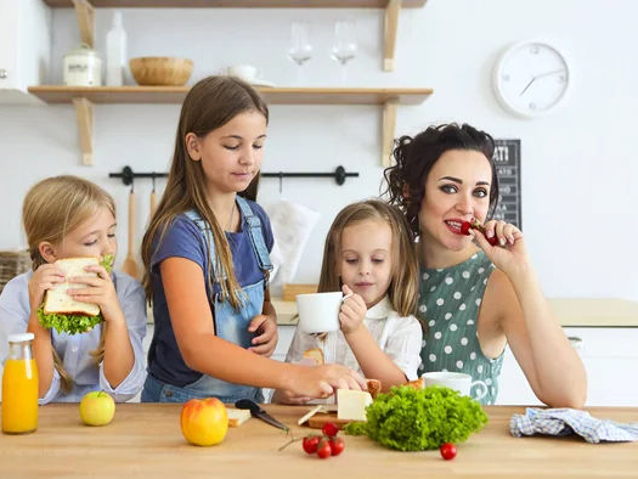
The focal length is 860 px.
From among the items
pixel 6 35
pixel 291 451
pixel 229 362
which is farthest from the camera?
pixel 6 35

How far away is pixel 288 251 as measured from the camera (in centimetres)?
335

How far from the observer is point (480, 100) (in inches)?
135

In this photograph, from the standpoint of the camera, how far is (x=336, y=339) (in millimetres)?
1805

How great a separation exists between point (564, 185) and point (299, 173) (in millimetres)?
1061

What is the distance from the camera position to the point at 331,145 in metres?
3.43

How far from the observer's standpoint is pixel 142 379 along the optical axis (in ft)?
5.69

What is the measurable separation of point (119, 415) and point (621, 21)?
273cm

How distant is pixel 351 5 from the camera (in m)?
3.36

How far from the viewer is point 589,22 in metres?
3.41

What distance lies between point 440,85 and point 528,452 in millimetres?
2353

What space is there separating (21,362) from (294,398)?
1.55ft

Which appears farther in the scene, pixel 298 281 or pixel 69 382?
pixel 298 281

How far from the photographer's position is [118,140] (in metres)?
3.41

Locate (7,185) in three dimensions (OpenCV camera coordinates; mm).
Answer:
(-1227, -213, 3425)

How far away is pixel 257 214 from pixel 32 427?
75cm

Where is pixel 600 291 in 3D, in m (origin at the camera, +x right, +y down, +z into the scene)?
(1.13, 0.21, 3.43)

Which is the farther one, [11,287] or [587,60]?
[587,60]

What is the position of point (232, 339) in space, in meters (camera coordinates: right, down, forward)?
(-0.18, 0.20, 1.76)

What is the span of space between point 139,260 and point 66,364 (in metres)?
1.61

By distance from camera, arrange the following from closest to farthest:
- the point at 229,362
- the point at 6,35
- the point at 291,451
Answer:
1. the point at 291,451
2. the point at 229,362
3. the point at 6,35

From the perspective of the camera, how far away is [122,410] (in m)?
1.54

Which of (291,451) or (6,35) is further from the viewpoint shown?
(6,35)
